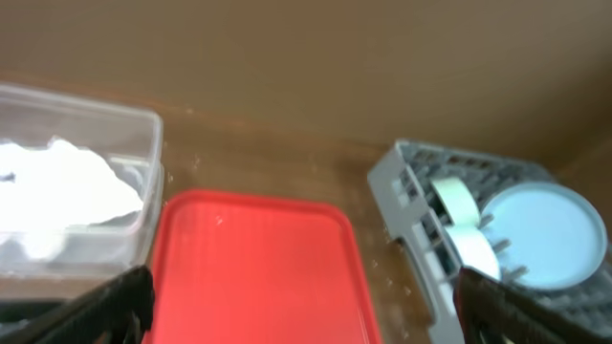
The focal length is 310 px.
Input: Find the distance between the point at x=484, y=325 and the camera. No need to be exact. Tell me briefly.
Output: Depth: 81 mm.
Input: Give the depth of the point at x=560, y=249 relative to the camera. No need to be exact. Answer in a sentence.
Output: It's 525 mm away.
Input: Which is farther from the spot the photo was taken from, the point at x=435, y=235 or the point at x=523, y=54? Tell me briefly.
Output: The point at x=523, y=54, I'd say.
Input: Please report the distance between the lens and the point at x=225, y=145. No need to be exact. Tell me briefly.
Output: Looks like 570 mm.
Input: What's the depth to the point at x=65, y=178? No need to be exact. Tell me briefly.
Output: Somewhere near 400 mm.
Input: What's the spatial distance between the point at x=65, y=178 and the point at x=523, y=54? No need to be exact. Answer in a sentence.
Output: It's about 799 mm.
